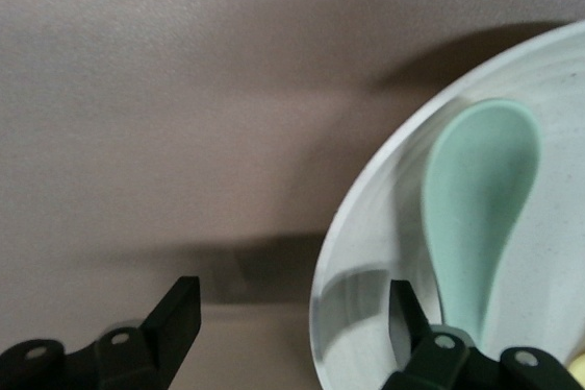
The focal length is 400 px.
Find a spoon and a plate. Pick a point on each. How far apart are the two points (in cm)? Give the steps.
Spoon: at (481, 165), depth ≈ 13.7 cm
Plate: at (581, 74), depth ≈ 13.3 cm
Offset in the image plane ≈ 4.4 cm
Depth offset = 13.7 − 13.3 = 0.4 cm
Straight-line distance = √(offset in the image plane² + depth offset²) = √(4.4² + 0.4²) = 4.4 cm
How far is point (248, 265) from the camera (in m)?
0.155
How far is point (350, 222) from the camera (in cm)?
14.0
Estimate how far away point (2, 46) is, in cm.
12.6
